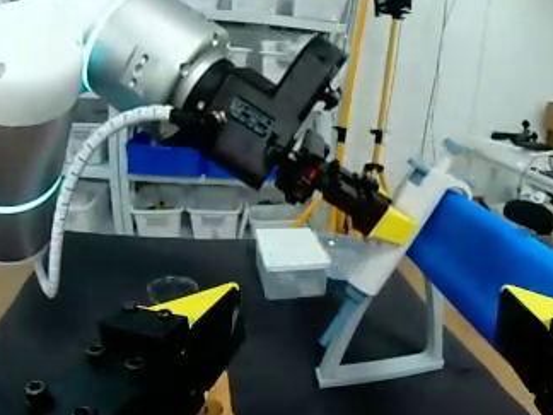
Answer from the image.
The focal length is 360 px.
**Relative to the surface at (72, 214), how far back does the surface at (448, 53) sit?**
Approx. 0.4 meters

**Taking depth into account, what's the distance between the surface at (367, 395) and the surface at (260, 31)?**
Approx. 2.0 meters

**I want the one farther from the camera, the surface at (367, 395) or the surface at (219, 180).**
The surface at (219, 180)

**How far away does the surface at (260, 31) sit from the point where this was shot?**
Approx. 2.0 meters

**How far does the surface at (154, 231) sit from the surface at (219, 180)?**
Approx. 0.5 meters

